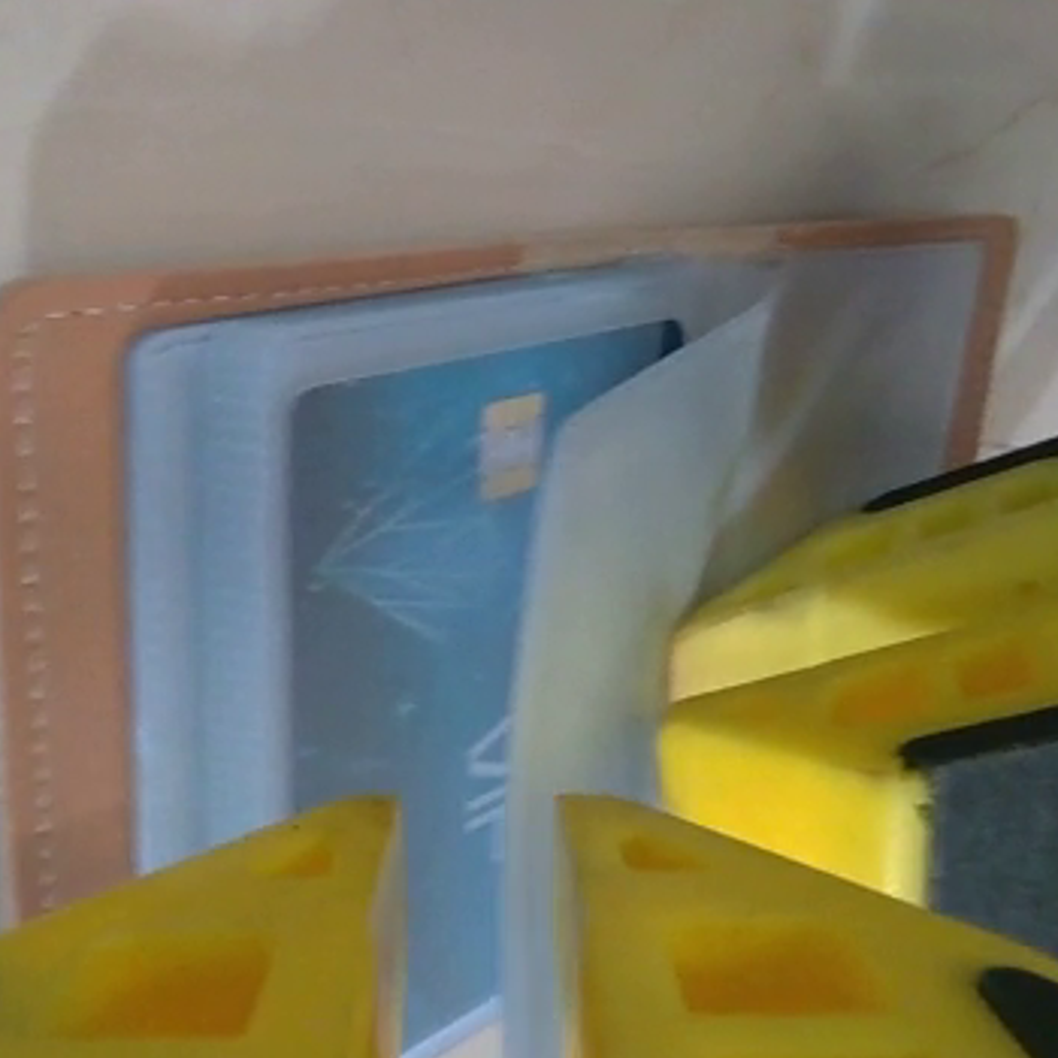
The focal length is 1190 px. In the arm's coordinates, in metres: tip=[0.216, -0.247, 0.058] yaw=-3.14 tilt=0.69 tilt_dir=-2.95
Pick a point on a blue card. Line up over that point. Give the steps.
Blue card: pixel (397, 597)
Spot straight below the gripper: (275, 691)
Offset right in the image ≈ 0.014 m
Offset up in the image ≈ 0.006 m
Image right, in the arm's axes = (cos(yaw), sin(yaw)) = (cos(-3.14), sin(-3.14)) = (-1.000, -0.002)
Image up, in the arm's axes = (-sin(yaw), cos(yaw)) = (0.002, -1.000)
Move = offset right × image right + offset up × image up = 0.014 × (-1.000, -0.002) + 0.006 × (0.002, -1.000) = (-0.014, -0.006) m
New position = tip + move = (0.216, -0.247) + (-0.014, -0.006) = (0.202, -0.253) m
Length of the move = √((-0.014)² + (-0.006)²) = 0.015 m
Already lined up (within 0.02 m)? 0.015 < 0.02, so yes
